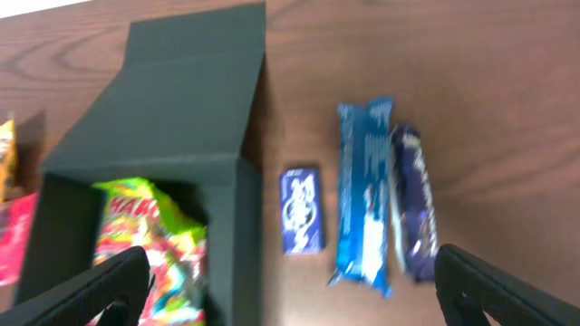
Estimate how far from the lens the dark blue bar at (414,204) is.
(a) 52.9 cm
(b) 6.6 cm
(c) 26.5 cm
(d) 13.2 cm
c

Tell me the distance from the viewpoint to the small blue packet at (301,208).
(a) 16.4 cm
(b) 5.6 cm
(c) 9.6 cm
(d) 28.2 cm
d

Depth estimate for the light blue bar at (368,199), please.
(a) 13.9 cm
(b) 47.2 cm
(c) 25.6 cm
c

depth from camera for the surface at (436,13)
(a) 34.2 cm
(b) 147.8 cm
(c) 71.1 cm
a

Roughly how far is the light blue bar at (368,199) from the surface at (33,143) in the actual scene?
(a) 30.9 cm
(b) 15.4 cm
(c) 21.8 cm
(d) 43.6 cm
d

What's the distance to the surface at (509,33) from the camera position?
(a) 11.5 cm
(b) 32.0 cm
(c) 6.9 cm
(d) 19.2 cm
b

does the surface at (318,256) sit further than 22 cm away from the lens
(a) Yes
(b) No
a

